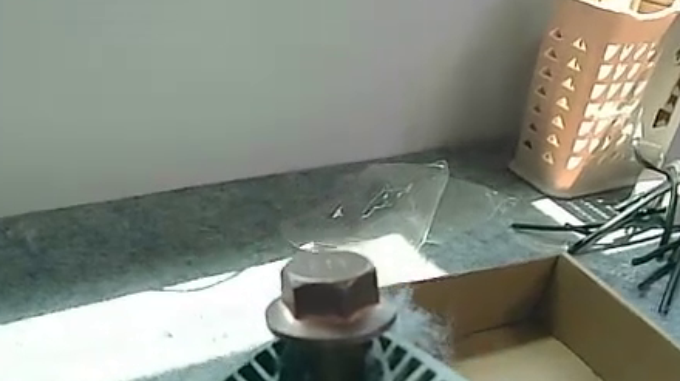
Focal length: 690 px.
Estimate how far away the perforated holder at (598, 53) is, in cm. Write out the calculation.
Real size ≈ 15.3 cm
Edges: (568, 196), (613, 10)
Apparent size = √((613 − 568)² + (196 − 10)²) = 191 px
Depth = focal length × real size / apparent size = 690 × 15.3 / 191 = 55.3 cm
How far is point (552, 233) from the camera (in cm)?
53.7
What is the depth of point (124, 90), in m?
0.463
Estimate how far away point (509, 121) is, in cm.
68.8
